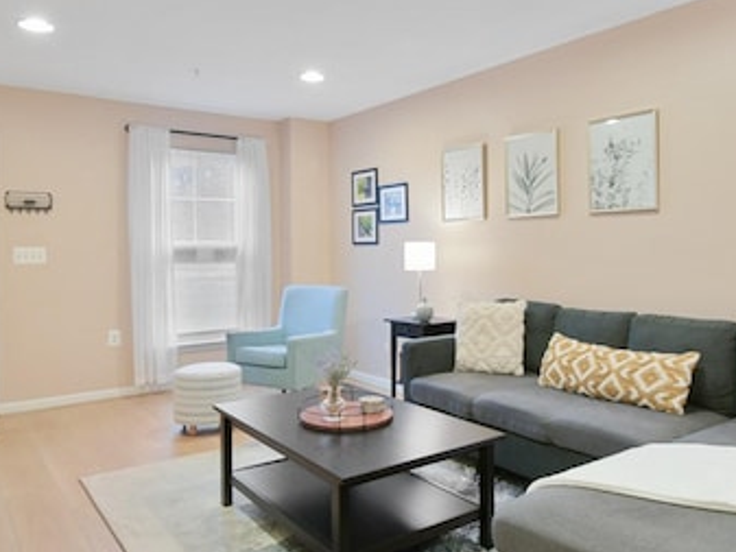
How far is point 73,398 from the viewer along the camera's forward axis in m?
5.05

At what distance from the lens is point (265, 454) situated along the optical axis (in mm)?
3752

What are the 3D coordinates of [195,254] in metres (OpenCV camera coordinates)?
(-1.49, -0.20, 5.60)

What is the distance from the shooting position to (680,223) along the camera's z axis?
314cm

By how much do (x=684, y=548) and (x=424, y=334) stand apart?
2.84 meters

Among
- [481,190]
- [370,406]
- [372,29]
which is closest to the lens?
[370,406]

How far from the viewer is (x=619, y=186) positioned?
3.40m

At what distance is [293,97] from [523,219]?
217 centimetres

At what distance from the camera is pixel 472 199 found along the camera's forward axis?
438 centimetres

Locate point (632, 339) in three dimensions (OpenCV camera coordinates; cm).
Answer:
(135, 32, 315)

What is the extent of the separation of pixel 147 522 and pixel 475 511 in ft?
4.76

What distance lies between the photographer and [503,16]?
3.24 metres

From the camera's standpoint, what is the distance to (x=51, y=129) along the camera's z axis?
492 centimetres

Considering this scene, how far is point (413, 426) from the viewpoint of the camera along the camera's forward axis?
8.84ft

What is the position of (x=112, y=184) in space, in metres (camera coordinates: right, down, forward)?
(-2.04, -0.75, 5.19)

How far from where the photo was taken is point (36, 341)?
4.90m

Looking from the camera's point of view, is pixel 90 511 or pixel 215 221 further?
pixel 215 221

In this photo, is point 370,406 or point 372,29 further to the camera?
point 372,29

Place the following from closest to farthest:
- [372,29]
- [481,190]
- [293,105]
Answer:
[372,29]
[481,190]
[293,105]

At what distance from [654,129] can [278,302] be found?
3.77 metres

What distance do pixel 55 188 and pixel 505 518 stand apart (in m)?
4.39

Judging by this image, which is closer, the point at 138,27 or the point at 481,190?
the point at 138,27

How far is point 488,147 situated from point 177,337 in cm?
307
